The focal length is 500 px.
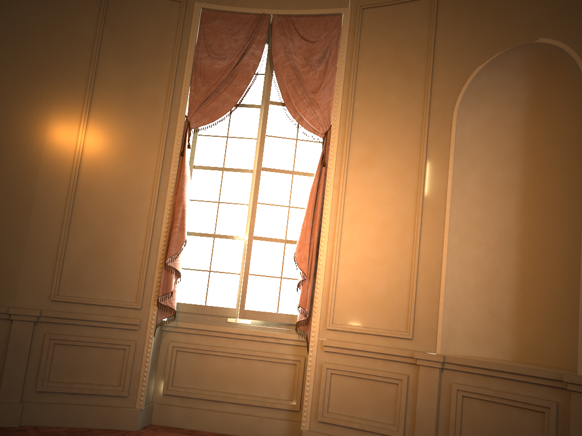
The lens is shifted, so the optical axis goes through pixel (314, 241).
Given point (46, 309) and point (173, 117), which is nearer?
point (46, 309)

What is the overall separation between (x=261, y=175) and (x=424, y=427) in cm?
245

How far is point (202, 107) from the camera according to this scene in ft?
14.6

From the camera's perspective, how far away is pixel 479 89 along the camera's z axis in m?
3.91

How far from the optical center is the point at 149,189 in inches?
171

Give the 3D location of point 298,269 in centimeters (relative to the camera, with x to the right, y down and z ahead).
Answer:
(-14, 25, 439)

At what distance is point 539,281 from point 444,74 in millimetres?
1747

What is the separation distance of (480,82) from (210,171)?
7.97 ft

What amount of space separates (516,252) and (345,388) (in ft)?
5.48

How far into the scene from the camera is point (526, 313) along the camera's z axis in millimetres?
3715

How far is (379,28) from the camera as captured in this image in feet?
14.1

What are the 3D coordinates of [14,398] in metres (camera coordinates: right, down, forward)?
(-2.29, 1.20, 3.86)

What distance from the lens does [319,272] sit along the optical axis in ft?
13.5

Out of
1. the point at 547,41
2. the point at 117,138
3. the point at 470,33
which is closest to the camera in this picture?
the point at 547,41

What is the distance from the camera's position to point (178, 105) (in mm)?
4457

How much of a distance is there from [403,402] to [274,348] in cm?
123

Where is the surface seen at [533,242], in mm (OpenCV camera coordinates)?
(1638, 11, 3768)

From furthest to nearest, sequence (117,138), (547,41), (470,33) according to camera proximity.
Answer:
(117,138) → (470,33) → (547,41)

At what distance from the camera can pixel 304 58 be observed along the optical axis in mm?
4467

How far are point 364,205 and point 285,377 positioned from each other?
1614 mm

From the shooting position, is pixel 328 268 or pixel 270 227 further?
pixel 270 227

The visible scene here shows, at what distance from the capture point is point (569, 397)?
300 centimetres

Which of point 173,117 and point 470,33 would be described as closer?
point 470,33
